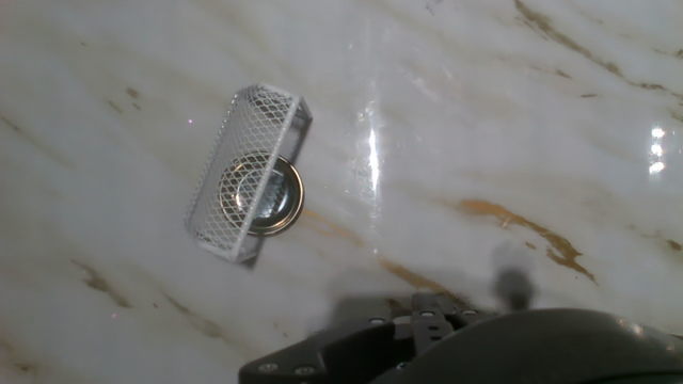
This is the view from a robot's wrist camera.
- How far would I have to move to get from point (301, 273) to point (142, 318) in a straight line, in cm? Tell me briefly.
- Approximately 12.2 cm.
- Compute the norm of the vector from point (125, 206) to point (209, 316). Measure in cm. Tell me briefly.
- 10.4 cm or so.
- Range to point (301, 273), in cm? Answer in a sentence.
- The camera is 35.6 cm from point (301, 273).
